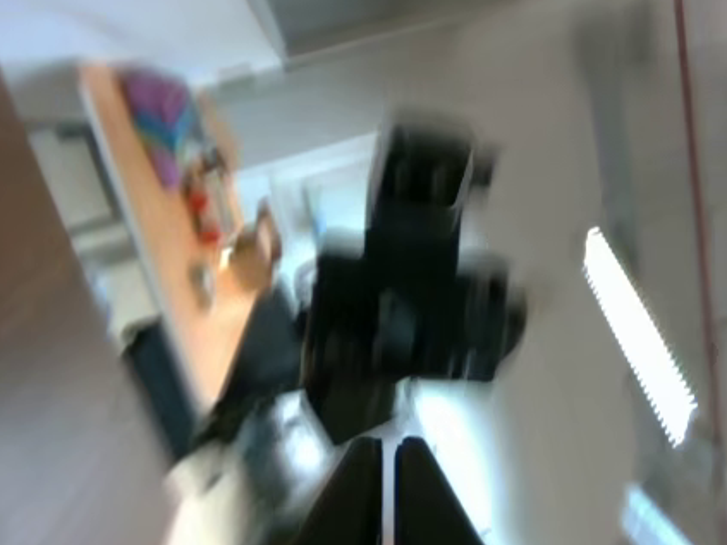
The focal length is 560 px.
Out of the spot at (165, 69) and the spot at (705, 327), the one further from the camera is the spot at (705, 327).
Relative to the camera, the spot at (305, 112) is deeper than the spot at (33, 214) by 2.05 metres.
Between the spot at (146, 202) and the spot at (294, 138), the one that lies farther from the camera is the spot at (294, 138).
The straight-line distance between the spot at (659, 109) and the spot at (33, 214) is 2.79 metres.
